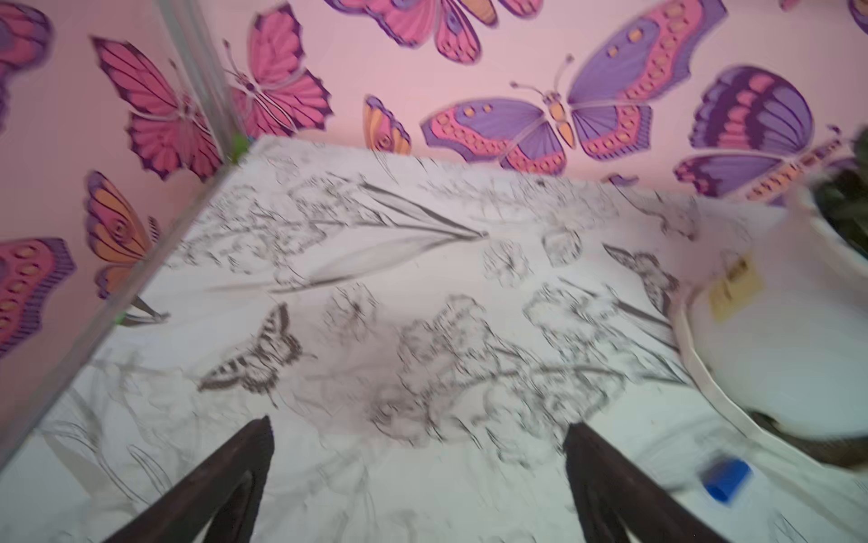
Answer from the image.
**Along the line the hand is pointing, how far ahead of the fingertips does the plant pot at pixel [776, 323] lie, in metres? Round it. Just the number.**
0.11

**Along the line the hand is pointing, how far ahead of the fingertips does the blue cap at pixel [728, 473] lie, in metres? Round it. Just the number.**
0.07

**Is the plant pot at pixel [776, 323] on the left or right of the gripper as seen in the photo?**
right

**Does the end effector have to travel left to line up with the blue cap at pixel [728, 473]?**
No.

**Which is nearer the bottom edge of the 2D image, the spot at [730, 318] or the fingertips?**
The fingertips.

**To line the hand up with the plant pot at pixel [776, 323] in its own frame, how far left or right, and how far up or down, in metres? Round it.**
0.26 to the right; 0.04 down

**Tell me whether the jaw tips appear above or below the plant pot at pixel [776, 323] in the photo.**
Below.

